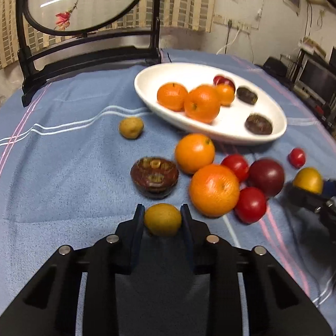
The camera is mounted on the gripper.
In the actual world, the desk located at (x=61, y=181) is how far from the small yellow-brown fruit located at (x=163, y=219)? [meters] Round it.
roughly 0.11 meters
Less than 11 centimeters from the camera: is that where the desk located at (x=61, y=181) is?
no
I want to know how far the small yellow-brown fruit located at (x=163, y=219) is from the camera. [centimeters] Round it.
roughly 10 centimeters
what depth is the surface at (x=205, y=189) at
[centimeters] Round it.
roughly 12 centimeters
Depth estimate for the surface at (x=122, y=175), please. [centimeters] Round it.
roughly 15 centimeters
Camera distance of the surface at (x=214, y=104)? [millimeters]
roughly 170 millimeters
